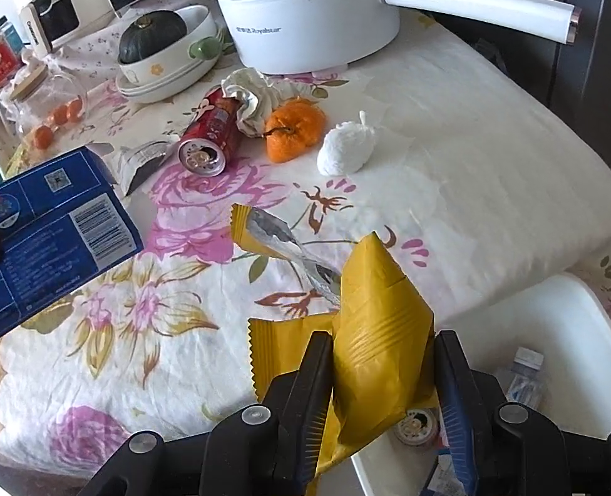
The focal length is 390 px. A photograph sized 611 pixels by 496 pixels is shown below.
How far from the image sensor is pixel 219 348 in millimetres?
257

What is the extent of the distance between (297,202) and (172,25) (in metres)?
0.34

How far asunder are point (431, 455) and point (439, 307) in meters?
0.28

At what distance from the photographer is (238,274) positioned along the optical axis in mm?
288

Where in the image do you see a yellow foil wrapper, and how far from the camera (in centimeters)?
[377, 343], 9.6 centimeters

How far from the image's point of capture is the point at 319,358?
0.10m

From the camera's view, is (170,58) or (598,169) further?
(170,58)

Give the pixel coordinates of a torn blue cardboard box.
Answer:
(42,236)

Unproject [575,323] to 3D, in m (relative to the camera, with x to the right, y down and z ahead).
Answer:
(0.227, 0.067, 0.267)

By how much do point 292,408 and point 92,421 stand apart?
0.27 metres

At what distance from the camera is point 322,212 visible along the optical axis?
0.982ft

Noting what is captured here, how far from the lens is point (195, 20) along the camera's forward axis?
479 millimetres

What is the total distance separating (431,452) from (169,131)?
0.50m

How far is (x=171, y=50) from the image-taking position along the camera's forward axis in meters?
0.43

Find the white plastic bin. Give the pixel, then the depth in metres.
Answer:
[590,343], 0.249 metres

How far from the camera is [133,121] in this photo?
0.49 m

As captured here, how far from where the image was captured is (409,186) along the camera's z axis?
0.951 ft

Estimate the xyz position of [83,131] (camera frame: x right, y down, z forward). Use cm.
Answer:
(-37.0, -18.2, 53.2)

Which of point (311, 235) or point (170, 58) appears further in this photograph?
point (170, 58)
